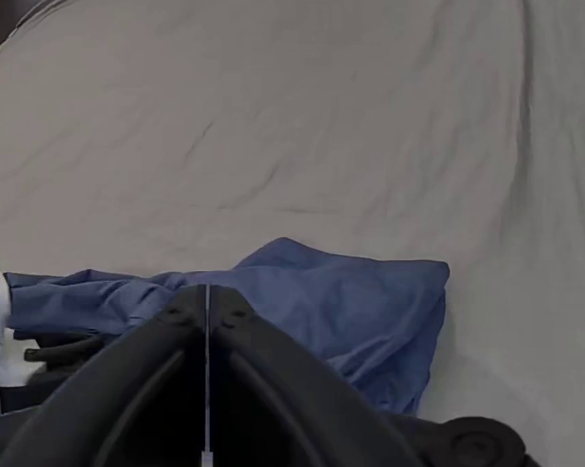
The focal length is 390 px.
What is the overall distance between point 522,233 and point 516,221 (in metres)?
0.012

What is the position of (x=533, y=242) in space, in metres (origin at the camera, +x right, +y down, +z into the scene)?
(0.199, 0.019, 0.291)

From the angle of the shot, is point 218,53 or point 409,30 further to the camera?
point 218,53

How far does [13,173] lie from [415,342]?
60.2 centimetres

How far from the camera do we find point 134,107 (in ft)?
1.668

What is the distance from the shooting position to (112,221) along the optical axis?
16.06 inches

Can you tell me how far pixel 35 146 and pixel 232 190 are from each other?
1.284ft

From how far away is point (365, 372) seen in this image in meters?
0.232

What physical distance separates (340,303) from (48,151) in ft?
1.666

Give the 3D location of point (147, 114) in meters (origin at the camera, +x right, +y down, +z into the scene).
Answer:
(-0.199, -0.161, 0.493)

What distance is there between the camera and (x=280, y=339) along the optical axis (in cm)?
9.0

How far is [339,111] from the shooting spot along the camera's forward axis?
0.410 m

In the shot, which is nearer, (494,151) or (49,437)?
(49,437)

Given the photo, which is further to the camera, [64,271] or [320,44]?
[320,44]

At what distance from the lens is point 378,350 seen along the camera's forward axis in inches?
9.27

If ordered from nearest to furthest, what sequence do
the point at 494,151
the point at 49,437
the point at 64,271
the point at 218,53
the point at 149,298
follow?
the point at 49,437 < the point at 149,298 < the point at 494,151 < the point at 64,271 < the point at 218,53

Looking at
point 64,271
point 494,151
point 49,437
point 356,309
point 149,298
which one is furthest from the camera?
point 64,271

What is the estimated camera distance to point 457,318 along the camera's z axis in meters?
0.283

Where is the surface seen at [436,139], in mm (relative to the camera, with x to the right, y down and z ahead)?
(143, -84, 361)

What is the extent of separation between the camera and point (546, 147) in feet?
1.059

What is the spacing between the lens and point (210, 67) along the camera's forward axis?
1.677ft

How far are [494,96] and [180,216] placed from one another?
353 millimetres

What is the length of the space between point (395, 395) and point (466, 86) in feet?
1.028
